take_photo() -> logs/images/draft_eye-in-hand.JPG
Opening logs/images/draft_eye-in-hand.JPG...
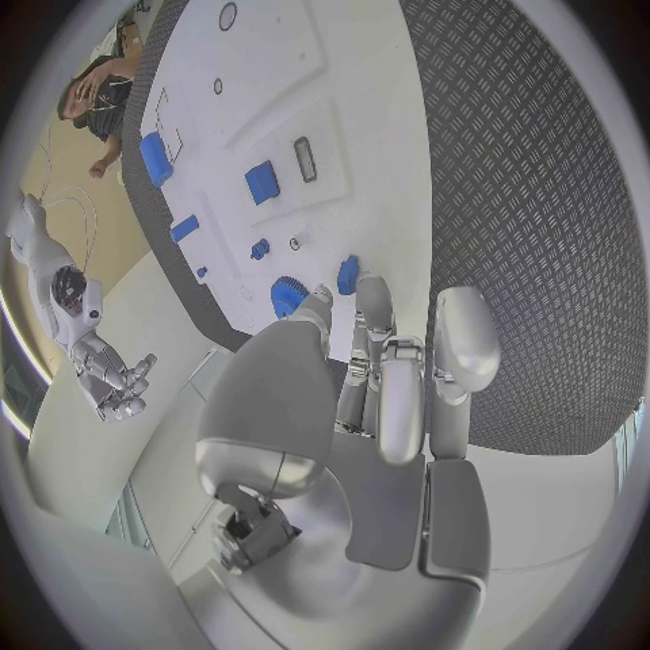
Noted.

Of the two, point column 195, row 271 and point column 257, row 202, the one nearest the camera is point column 257, row 202.
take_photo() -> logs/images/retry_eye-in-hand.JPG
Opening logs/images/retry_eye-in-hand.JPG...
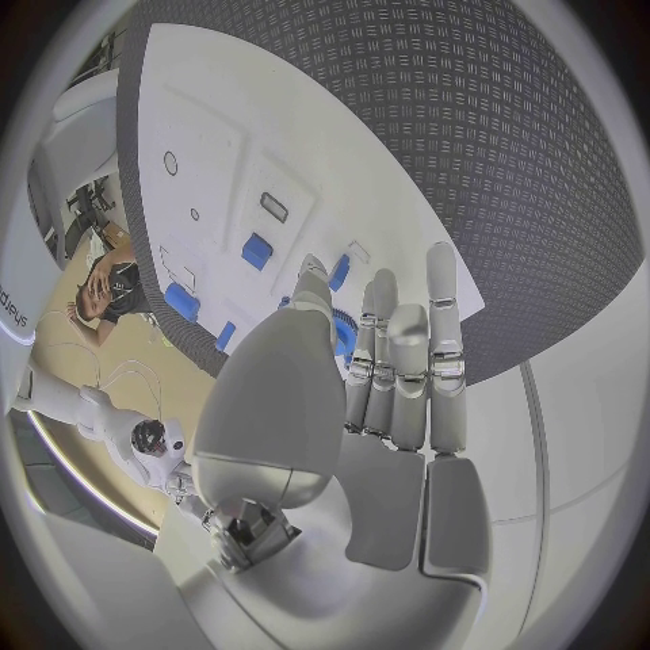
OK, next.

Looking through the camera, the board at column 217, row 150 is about 10.5 cm away.
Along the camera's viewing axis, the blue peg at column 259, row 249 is 14.7 cm out.
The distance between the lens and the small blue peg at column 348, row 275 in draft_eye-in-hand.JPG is 13.1 cm.
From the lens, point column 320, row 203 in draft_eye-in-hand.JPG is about 12.7 cm away.
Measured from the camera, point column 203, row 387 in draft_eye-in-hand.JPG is 145.0 cm away.
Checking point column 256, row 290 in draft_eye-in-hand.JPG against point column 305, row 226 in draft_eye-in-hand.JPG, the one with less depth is point column 305, row 226 in draft_eye-in-hand.JPG.
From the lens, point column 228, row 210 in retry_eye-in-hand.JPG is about 14.1 cm away.
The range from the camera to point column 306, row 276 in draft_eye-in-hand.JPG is 17.7 cm.
